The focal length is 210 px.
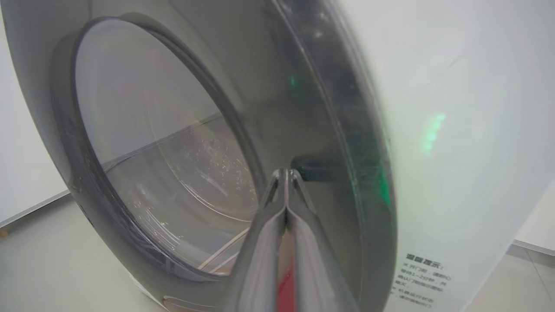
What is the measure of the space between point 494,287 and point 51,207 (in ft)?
5.166

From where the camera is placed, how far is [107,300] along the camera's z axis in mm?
517

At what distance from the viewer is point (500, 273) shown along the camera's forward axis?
648 millimetres

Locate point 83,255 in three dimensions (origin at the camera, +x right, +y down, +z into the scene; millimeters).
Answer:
(-587, 308, 627)

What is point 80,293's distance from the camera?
52.7 centimetres

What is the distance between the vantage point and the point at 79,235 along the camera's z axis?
692 mm

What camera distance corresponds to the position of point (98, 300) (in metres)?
0.516

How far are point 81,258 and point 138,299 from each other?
9.99 inches

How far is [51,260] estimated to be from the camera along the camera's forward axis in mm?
600

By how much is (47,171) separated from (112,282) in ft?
1.919

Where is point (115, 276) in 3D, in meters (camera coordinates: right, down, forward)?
(-0.449, 0.340, 0.577)

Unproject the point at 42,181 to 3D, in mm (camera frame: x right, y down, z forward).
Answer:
(-911, 106, 791)

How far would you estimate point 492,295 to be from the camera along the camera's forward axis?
583 millimetres

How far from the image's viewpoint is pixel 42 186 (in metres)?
0.793

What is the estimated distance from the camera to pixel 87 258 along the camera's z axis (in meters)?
0.618
